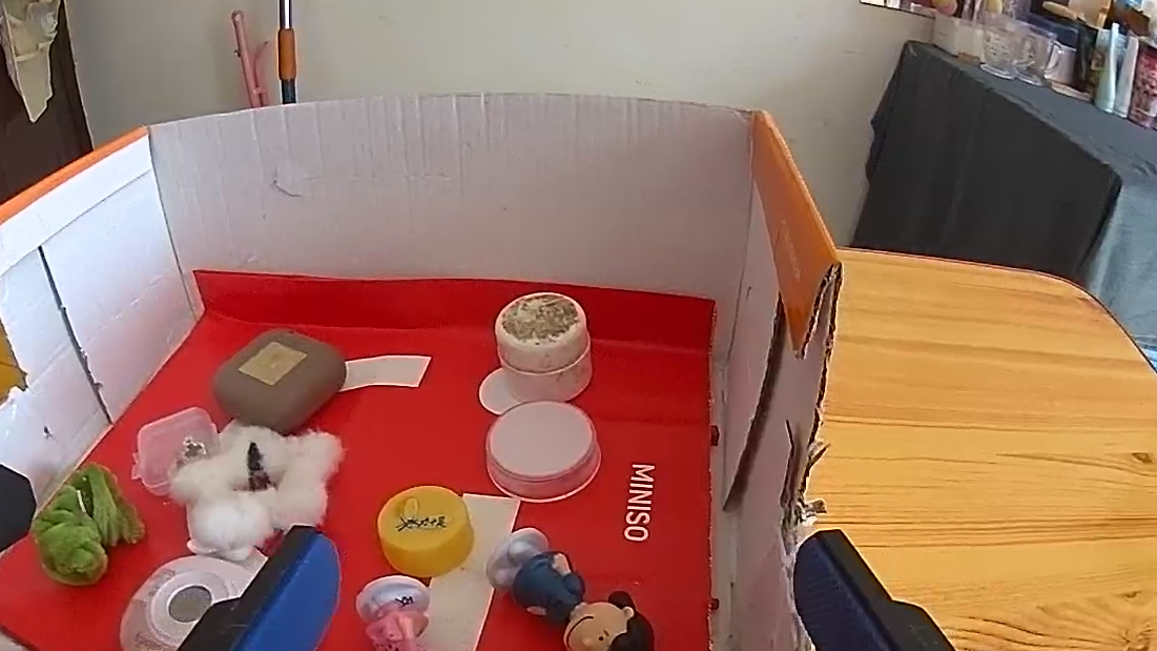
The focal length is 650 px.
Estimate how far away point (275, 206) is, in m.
0.272
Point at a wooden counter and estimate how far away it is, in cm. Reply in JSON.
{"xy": [1020, 448], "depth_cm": 23.0}
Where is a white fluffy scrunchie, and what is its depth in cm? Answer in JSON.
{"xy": [259, 485], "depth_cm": 19.4}
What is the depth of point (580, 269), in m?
0.261
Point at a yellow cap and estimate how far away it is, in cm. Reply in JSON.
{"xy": [427, 529], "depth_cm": 18.5}
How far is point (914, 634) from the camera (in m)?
0.075
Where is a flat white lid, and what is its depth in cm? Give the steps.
Position in the image: (542, 448)
Opposite edges: (487, 460), (598, 442)
Size in the image = √((598 − 487)² + (460 − 442)²) = 112 px
Actual size ≈ 3.7 cm
Depth = focal length × actual size ÷ size in the image = 650 × 3.7 ÷ 112 = 21.5 cm
